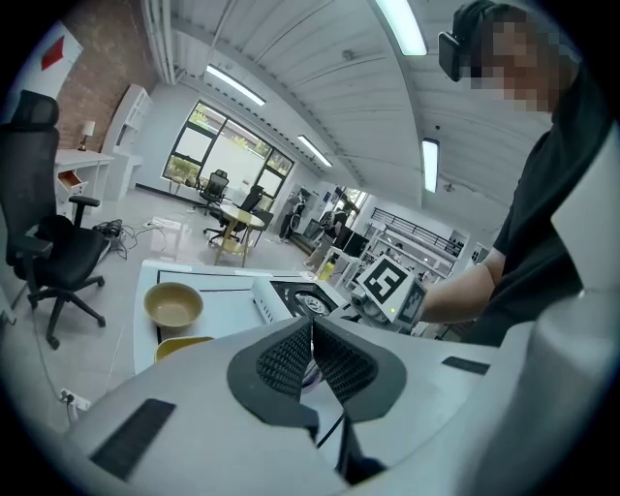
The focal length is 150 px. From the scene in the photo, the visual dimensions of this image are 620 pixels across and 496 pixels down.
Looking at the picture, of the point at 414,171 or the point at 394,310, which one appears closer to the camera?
the point at 394,310

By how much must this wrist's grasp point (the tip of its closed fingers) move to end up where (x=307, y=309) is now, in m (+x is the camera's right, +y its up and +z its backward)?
(-0.020, -0.136, -0.299)

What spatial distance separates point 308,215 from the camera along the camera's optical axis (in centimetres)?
567.9

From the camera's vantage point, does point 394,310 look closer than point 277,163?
Yes

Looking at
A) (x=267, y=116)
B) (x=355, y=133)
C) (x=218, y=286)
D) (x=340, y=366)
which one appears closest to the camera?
(x=340, y=366)

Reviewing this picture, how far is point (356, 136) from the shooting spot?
2.50 m

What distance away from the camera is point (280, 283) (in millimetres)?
444

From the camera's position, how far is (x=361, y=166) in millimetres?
3639

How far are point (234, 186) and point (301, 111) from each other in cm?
304.5

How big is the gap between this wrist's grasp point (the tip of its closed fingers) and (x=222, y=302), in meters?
0.36

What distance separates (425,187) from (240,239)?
378.0 cm

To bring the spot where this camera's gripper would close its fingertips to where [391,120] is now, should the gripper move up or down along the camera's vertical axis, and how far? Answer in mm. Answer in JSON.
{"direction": "up", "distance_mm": 1943}

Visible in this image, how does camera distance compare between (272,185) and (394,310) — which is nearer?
(394,310)

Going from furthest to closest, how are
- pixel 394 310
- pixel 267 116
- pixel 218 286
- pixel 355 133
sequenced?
1. pixel 267 116
2. pixel 355 133
3. pixel 218 286
4. pixel 394 310

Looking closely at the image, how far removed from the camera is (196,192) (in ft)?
10.78

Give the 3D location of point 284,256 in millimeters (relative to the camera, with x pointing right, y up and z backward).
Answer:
(-663, -267, -3481)

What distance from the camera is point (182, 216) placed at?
2359 mm

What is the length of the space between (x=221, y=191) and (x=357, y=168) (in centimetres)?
387.8

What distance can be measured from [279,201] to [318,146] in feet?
7.52

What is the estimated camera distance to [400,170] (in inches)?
109.94

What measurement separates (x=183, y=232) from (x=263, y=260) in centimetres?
147.8

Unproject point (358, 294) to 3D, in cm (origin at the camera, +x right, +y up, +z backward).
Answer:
(7.3, -7.6, -21.4)

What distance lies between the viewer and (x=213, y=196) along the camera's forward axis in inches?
133.58

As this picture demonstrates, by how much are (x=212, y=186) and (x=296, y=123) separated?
270.1cm

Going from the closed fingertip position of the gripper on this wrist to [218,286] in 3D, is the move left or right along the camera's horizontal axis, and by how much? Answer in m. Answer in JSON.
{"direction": "left", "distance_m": 0.293}

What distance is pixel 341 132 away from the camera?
8.578 feet

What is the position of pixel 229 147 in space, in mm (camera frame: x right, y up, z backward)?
(-2418, 2856, -3483)
